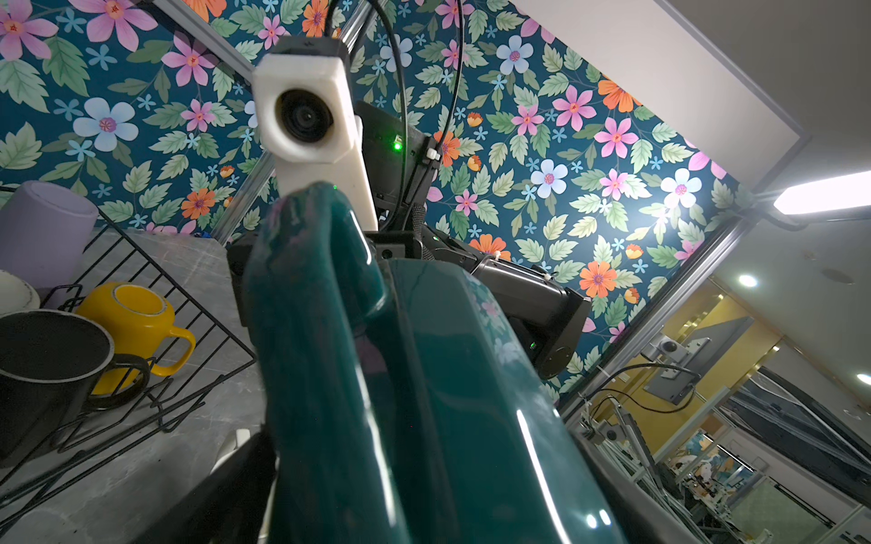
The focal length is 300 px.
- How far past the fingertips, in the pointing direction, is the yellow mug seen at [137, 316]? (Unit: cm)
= 22
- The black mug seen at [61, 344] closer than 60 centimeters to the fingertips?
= yes
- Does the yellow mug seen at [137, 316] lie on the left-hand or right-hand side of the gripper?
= left
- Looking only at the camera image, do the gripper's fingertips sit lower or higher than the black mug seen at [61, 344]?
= lower
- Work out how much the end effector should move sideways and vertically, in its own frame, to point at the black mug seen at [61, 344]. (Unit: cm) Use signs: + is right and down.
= -30, 8
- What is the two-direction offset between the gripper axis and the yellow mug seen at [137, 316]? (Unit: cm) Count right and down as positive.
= -30, 10
